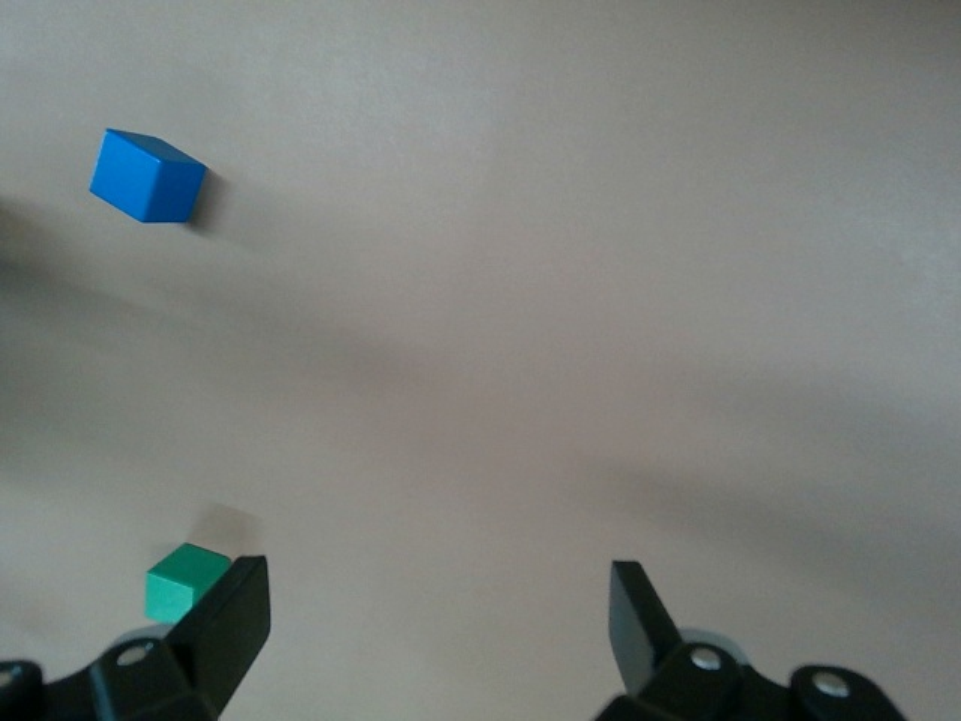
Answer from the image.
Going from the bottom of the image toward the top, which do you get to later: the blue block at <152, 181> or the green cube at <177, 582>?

the blue block

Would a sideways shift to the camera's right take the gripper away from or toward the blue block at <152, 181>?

away from

